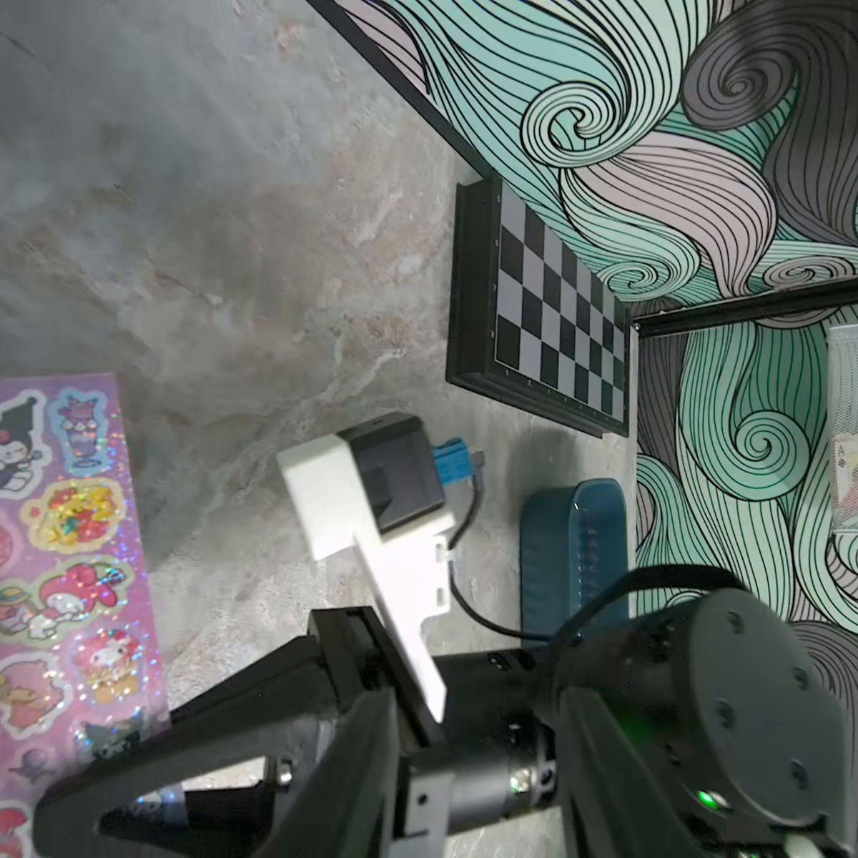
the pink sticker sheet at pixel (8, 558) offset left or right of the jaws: left by 0.121 metres
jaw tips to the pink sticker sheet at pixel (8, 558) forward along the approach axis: 0.035 metres
